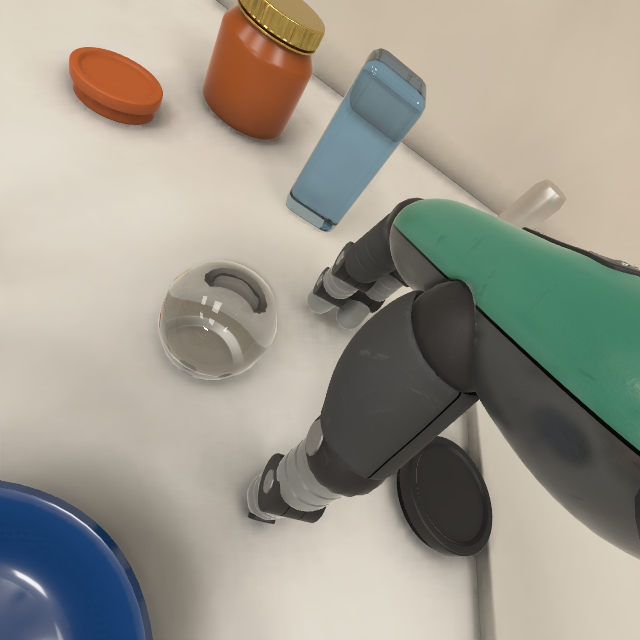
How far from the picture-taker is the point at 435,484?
22.8 centimetres

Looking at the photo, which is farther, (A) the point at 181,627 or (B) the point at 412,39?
(B) the point at 412,39

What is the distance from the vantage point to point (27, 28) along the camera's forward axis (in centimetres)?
27.7

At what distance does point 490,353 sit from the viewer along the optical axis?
3.22 inches

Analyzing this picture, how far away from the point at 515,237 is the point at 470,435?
22.7 cm

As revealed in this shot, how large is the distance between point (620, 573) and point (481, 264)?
32.6 centimetres

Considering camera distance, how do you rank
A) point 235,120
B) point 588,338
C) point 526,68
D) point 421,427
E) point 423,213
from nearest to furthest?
point 588,338 → point 421,427 → point 423,213 → point 235,120 → point 526,68

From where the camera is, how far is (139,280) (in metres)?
0.21

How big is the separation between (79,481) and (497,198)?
2.060 feet

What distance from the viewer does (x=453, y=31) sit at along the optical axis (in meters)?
0.45

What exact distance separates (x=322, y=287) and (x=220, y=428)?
10.0 cm

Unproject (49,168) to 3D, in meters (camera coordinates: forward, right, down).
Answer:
(0.223, -0.162, -0.091)

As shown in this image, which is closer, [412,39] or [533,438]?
[533,438]

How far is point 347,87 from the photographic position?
0.52m

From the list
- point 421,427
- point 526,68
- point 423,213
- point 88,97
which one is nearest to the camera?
point 421,427

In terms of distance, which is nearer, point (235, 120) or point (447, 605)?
point (447, 605)

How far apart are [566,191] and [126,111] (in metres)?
0.58

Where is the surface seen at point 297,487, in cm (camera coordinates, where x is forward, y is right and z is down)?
(13.6, -0.8, 6.1)

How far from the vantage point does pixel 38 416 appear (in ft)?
0.52

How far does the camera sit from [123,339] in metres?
0.19

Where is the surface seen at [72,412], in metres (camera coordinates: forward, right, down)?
(0.164, -0.109, 0.041)

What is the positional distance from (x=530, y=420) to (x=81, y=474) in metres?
0.17

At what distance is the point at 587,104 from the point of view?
0.48 metres
